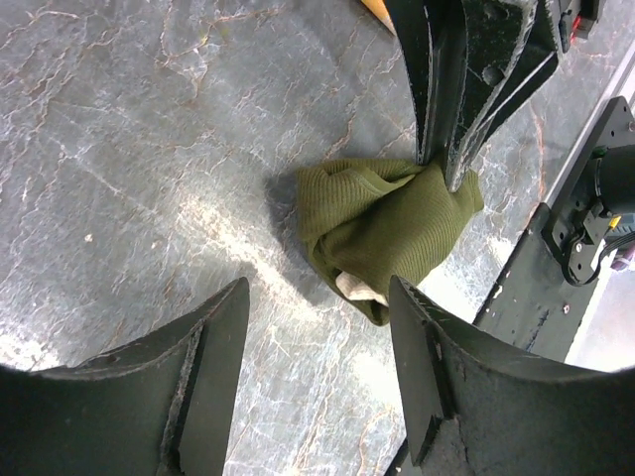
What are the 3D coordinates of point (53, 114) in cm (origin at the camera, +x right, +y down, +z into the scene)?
(-11.0, -5.1, 15.6)

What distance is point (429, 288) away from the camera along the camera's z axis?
0.264m

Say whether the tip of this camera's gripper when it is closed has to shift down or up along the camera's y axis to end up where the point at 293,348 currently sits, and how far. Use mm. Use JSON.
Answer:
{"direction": "down", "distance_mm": 40}

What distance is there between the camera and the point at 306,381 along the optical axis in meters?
0.215

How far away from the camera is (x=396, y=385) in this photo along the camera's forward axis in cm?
24.9

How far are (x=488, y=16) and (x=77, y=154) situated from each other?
0.541ft

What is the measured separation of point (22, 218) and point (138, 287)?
51mm

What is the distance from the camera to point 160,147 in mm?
177

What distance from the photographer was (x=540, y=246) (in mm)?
330

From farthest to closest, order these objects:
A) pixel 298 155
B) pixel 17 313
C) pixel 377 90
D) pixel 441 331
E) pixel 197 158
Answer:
pixel 377 90 → pixel 298 155 → pixel 197 158 → pixel 17 313 → pixel 441 331

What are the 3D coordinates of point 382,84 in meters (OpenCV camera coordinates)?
(0.038, -0.098, 0.245)

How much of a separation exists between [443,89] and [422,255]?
0.256 feet

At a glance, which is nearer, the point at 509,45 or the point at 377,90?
the point at 509,45

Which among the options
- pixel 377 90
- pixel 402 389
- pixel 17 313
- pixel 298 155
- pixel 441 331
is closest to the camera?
pixel 441 331

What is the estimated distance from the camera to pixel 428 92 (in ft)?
0.583

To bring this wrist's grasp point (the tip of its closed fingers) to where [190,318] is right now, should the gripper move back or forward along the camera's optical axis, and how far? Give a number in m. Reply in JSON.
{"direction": "back", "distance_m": 0.046}

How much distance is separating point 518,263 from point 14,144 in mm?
329

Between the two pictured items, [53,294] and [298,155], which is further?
[298,155]

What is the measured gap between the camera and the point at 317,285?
0.219 m

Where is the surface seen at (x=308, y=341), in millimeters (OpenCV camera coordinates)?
(-8, 57, 216)

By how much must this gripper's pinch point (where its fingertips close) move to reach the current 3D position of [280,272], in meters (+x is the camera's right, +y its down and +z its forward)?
(-0.021, -0.001, 0.058)

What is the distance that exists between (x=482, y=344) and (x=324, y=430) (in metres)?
0.165

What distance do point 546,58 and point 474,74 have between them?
0.040m

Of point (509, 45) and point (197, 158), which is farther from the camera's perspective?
point (197, 158)

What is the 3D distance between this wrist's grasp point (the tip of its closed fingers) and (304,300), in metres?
0.068

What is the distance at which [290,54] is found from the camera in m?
0.212

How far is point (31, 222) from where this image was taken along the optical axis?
0.152 metres
